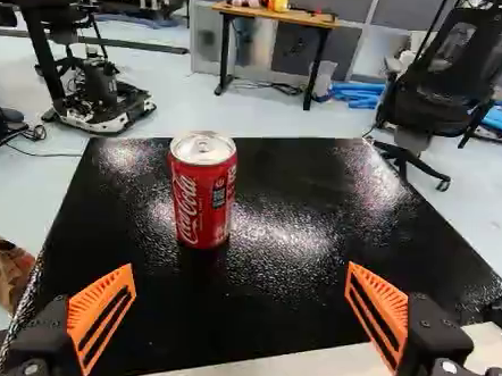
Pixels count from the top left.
| width of the red can (meters) | 0.055 |
| the red can span (meters) | 0.114 |
| the fridge distance from lens (meters) | 0.235 |
